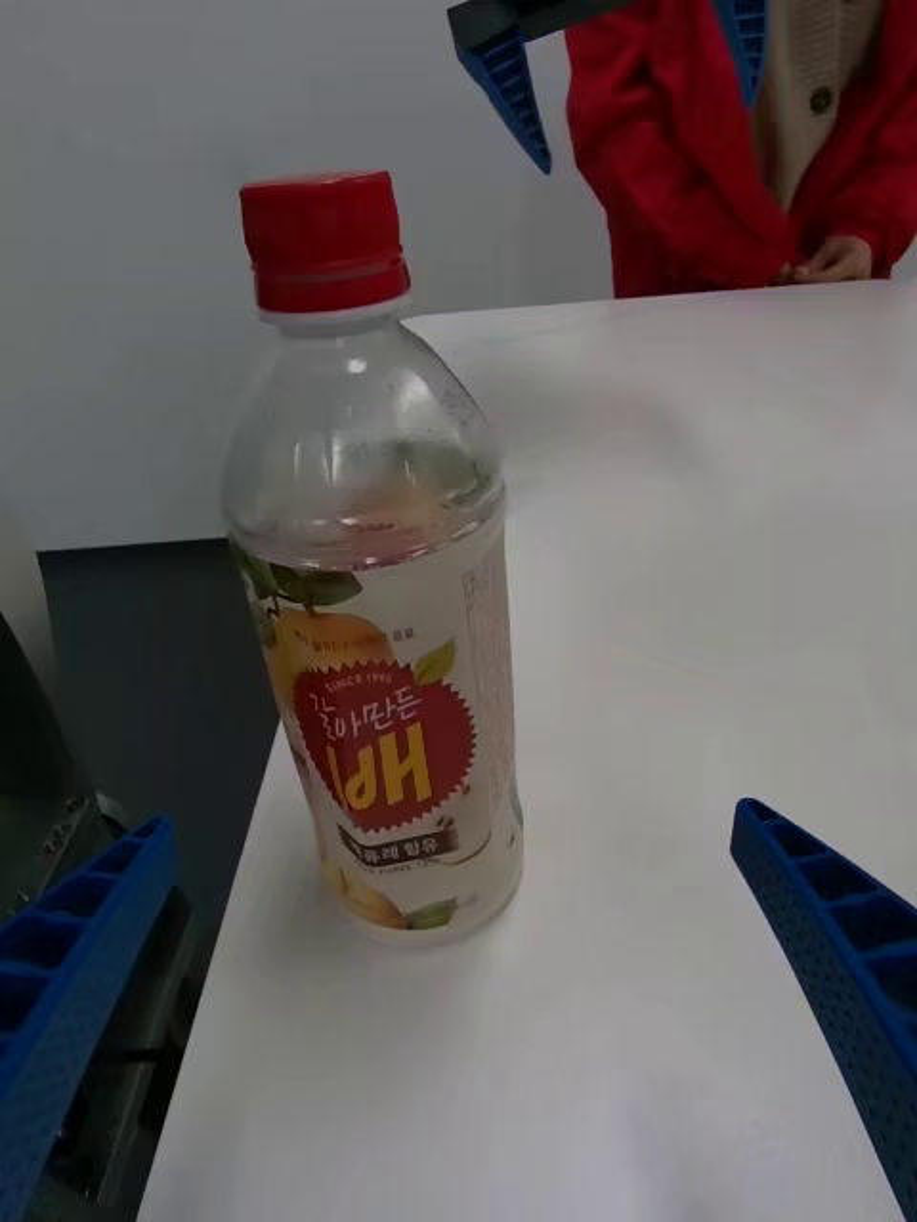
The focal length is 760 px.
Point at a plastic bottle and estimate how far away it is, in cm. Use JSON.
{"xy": [375, 575], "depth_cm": 15.3}
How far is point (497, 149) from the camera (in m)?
1.369
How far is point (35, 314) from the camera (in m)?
1.543
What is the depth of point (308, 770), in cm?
19.5
